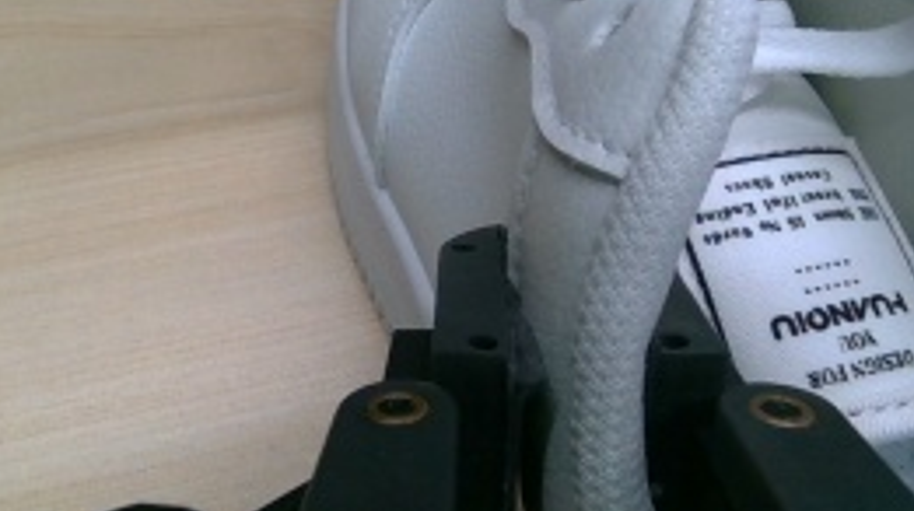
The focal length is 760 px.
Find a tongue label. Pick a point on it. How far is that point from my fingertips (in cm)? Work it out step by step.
Where the fingertips would meet: at (548, 306), depth ≈ 11.4 cm
Tongue label: at (807, 278), depth ≈ 11.3 cm
Forward = object depth − fingertip depth = 11.3 − 11.4 = -0.1 cm
Right of the fingertips ≈ 3.8 cm
Down from the fingertips ≈ -0.4 cm
Distance = √(forward² + right² + down²) = √((-0.1)² + 3.8² + (-0.4)²) = 3.8 cm
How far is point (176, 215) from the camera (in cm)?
17.7
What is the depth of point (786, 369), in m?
0.103
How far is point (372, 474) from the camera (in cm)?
6.4
